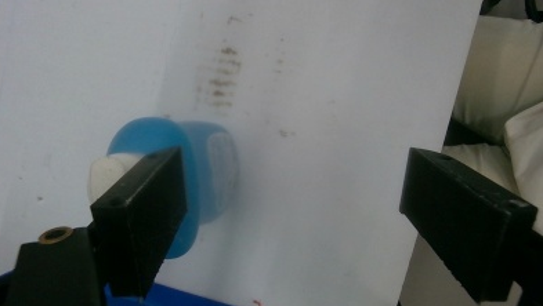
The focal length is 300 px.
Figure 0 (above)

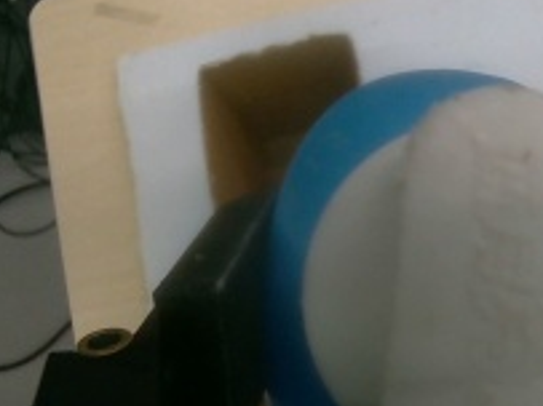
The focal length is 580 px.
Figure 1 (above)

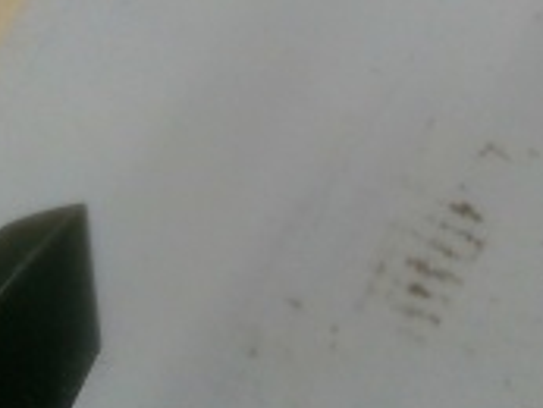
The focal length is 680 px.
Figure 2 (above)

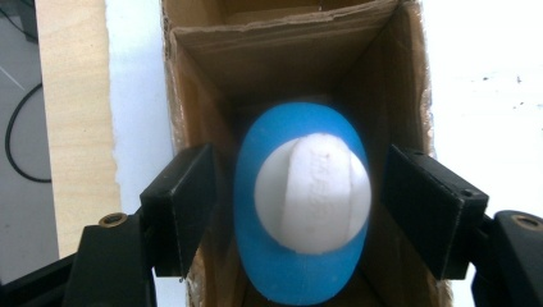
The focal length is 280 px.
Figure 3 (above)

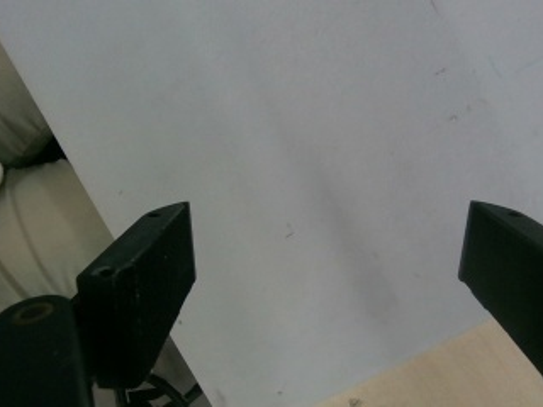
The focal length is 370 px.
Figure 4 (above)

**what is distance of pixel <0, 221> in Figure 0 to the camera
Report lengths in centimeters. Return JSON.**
{"answer_cm": 32.9}

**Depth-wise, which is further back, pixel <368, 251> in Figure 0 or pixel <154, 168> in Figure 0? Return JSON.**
{"answer": "pixel <368, 251> in Figure 0"}

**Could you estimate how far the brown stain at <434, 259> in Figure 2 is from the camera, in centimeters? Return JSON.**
{"answer_cm": 32.9}

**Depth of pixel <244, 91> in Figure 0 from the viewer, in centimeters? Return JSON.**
{"answer_cm": 31.3}

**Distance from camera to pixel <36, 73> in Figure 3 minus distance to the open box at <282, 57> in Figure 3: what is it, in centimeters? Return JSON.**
{"answer_cm": 85.1}

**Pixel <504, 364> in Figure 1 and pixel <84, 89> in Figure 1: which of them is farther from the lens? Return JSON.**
{"answer": "pixel <84, 89> in Figure 1"}

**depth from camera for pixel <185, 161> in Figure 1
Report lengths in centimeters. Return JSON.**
{"answer_cm": 54.8}

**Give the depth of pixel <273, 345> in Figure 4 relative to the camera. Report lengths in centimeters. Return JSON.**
{"answer_cm": 23.0}

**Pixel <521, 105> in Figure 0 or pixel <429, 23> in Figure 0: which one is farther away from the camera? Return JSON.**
{"answer": "pixel <521, 105> in Figure 0"}

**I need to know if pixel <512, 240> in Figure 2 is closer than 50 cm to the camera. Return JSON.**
{"answer": true}

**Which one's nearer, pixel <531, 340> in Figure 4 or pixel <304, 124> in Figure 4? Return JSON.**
{"answer": "pixel <531, 340> in Figure 4"}

